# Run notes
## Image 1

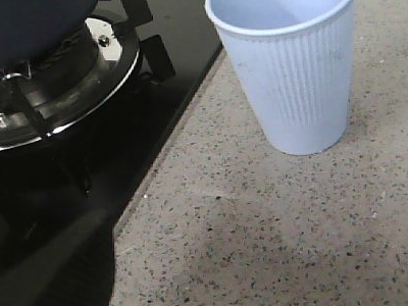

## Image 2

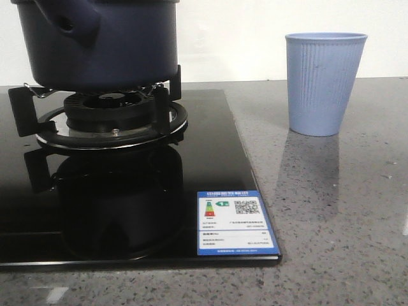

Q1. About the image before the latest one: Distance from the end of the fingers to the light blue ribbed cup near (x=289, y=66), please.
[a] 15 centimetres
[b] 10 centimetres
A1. a

